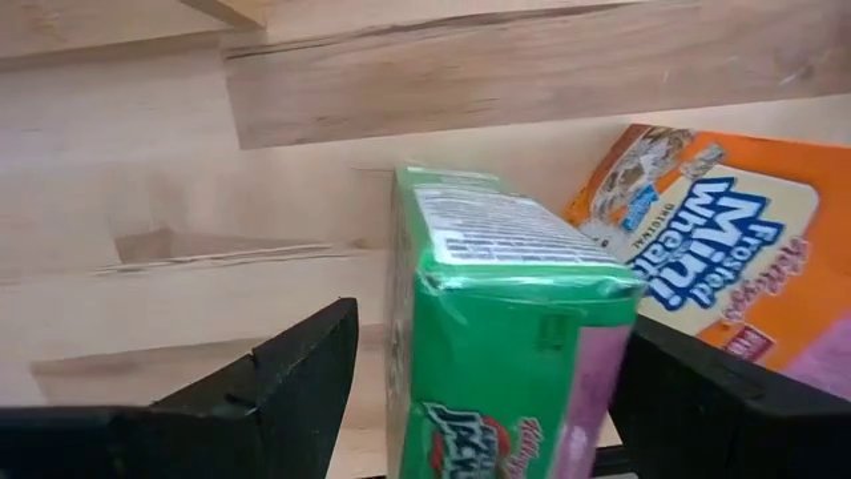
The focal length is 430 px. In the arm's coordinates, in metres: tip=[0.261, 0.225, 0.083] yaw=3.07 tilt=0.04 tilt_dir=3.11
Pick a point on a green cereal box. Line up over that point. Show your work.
Green cereal box: at (512, 304)
Spot straight below the gripper: (474, 312)
Offset right in the image ≈ 0.000 m
Offset up in the image ≈ 0.022 m
Image right, in the arm's axes = (cos(yaw), sin(yaw)) = (cos(3.07), sin(3.07)) = (-0.997, 0.072)
Image up, in the arm's axes = (-sin(yaw), cos(yaw)) = (-0.072, -0.997)
Move = offset right × image right + offset up × image up = 0.000 × (-0.997, 0.072) + 0.022 × (-0.072, -0.997) = (-0.002, -0.022) m
Goal = tip + move = (0.261, 0.225) + (-0.002, -0.022) = (0.259, 0.203) m
Distance to move = √((-0.002)² + (-0.022)²) = 0.022 m
Lined up before the move (within 0.02 m)? 0.022 ≥ 0.02, so no
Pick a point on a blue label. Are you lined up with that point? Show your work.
Blue label: at (713, 237)
Spot straight below the gripper: (474, 312)
Offset right in the image ≈ 0.066 m
Offset up in the image ≈ 0.015 m
Image right, in the arm's axes = (cos(yaw), sin(yaw)) = (cos(3.07), sin(3.07)) = (-0.997, 0.072)
Image up, in the arm's axes = (-sin(yaw), cos(yaw)) = (-0.072, -0.997)
Move = offset right × image right + offset up × image up = 0.066 × (-0.997, 0.072) + 0.015 × (-0.072, -0.997) = (-0.067, -0.010) m
Goal = tip + move = (0.261, 0.225) + (-0.067, -0.010) = (0.194, 0.215) m
Distance to move = √((-0.067)² + (-0.010)²) = 0.068 m
Lined up (within 0.02 m)? 0.068 ≥ 0.02, so no
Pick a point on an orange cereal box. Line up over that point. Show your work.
Orange cereal box: at (713, 208)
Spot straight below the gripper: (474, 312)
Offset right in the image ≈ 0.070 m
Offset up in the image ≈ 0.021 m
Image right, in the arm's axes = (cos(yaw), sin(yaw)) = (cos(3.07), sin(3.07)) = (-0.997, 0.072)
Image up, in the arm's axes = (-sin(yaw), cos(yaw)) = (-0.072, -0.997)
Move = offset right × image right + offset up × image up = 0.070 × (-0.997, 0.072) + 0.021 × (-0.072, -0.997) = (-0.071, -0.016) m
Goal = tip + move = (0.261, 0.225) + (-0.071, -0.016) = (0.190, 0.209) m
Distance to move = √((-0.071)² + (-0.016)²) = 0.073 m
Lined up before the move (within 0.02 m)? 0.073 ≥ 0.02, so no
